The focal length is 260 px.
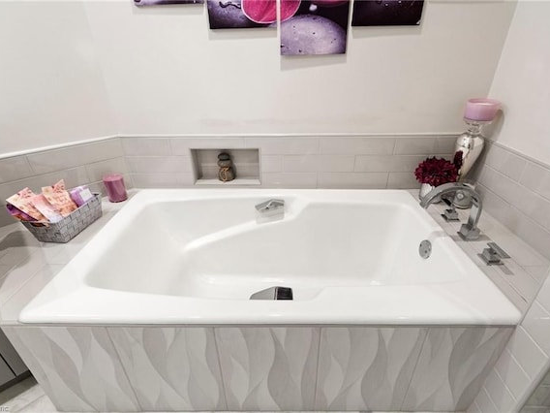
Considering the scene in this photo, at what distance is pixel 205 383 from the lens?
0.91 metres

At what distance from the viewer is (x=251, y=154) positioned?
1452 millimetres

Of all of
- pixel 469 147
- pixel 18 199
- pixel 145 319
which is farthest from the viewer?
pixel 469 147

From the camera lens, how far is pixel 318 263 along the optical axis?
1.42 m

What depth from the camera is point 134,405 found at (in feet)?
3.23

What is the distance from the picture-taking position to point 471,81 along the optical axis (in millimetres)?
1167

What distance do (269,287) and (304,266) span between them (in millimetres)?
219

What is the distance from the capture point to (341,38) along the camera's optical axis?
1.11 meters

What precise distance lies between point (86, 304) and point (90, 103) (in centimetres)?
93

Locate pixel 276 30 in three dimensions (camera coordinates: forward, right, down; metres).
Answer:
(1.12, 0.01, -0.75)

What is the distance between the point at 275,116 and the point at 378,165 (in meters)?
0.59

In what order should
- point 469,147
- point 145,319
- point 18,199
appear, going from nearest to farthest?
point 145,319 → point 18,199 → point 469,147

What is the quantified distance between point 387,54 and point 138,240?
1383 mm

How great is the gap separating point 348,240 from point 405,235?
0.28 m

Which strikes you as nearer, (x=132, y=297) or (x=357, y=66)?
(x=132, y=297)

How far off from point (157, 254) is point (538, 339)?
141cm

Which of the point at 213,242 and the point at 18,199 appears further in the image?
the point at 213,242

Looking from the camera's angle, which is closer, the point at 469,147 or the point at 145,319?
the point at 145,319

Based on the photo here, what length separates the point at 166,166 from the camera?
142cm

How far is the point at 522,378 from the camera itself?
714 millimetres

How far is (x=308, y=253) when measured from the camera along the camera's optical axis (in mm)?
1416

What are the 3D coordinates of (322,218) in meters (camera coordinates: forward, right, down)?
(1.36, 0.25, 0.06)

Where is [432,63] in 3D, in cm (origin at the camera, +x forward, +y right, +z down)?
(114, 70, -63)
